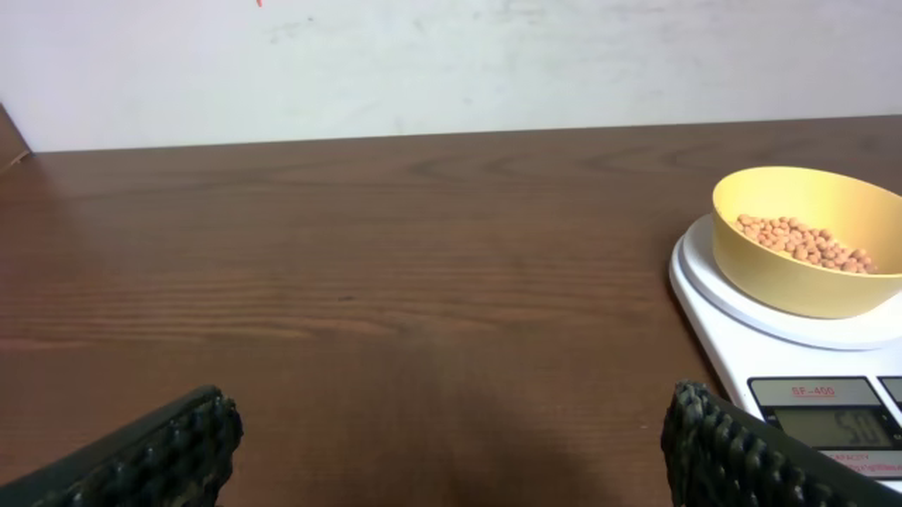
In the camera on the hand, the display located at (828,428) is how much up or down from the gripper center line? Use a full sentence. -> In end-effector coordinates, the vertical delta from the gripper's pointing axis to the display located at (828,428) is 0.112 m down.
How much approach distance remains between the fingertips and the bowl located at (835,203)? Use a full sentence. -> The approach-axis offset between the TCP and the bowl located at (835,203) is 0.231 m.
Quick one: lateral offset from the jaws to the display located at (828,428)? Use a full sentence. -> Laterally, the display located at (828,428) lies away from the gripper tips by 0.194 m right.
what's the side-to-side gap from the fingers to the bowl located at (835,203)
Use a full sentence. -> The left/right displacement of the bowl located at (835,203) relative to the tool tip is 0.268 m right.
Along the approach direction, how far must the gripper still advance to reach the display located at (828,428)? Use a full sentence. -> The approach depth from the fingertips to the display located at (828,428) is about 0.100 m.
